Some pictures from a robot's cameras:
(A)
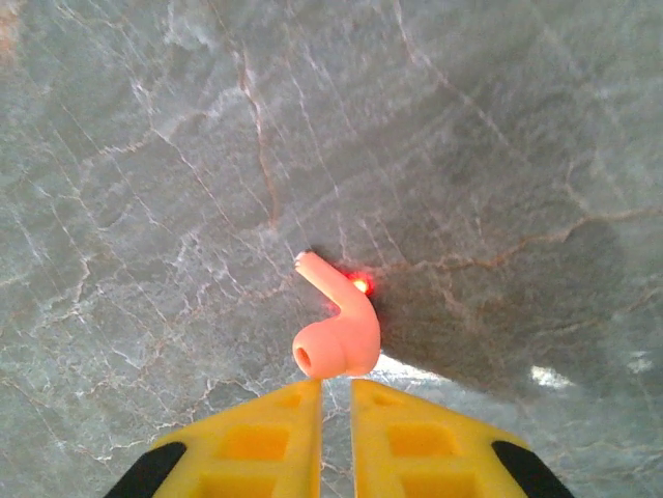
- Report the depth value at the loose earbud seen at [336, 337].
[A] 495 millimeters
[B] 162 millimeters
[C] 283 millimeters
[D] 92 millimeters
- D
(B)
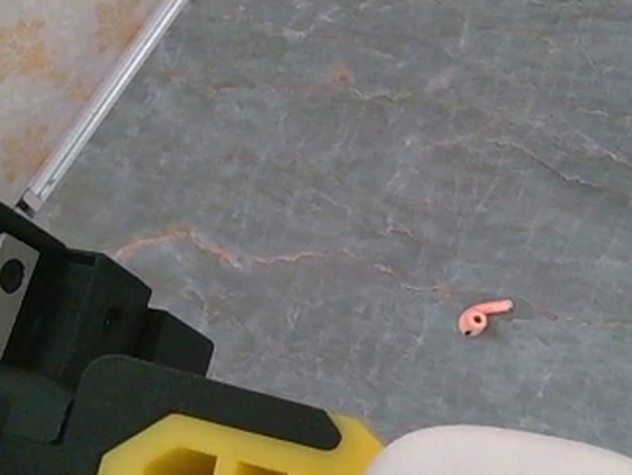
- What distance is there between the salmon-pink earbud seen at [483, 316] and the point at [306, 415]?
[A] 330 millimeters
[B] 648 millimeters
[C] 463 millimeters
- A
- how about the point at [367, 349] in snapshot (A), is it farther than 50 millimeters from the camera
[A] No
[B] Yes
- B
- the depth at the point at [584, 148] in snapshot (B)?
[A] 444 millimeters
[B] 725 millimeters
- A
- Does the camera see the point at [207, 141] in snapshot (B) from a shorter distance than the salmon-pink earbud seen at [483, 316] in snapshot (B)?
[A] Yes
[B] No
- B
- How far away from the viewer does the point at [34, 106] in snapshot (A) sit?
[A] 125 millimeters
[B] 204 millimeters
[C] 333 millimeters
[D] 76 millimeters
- A
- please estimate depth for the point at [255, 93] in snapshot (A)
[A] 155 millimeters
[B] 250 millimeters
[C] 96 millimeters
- C
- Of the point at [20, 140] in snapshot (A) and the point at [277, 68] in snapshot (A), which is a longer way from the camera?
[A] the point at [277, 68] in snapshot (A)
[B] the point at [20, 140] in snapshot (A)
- B
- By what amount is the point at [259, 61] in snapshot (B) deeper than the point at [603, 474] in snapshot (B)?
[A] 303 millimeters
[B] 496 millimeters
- B
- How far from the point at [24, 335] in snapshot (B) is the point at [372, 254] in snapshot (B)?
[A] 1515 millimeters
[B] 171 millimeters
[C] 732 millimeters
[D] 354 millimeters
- D
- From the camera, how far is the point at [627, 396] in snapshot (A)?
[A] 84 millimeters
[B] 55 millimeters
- A
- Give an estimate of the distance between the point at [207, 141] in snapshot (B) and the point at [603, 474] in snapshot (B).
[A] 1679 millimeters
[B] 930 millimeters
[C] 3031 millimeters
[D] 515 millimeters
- D
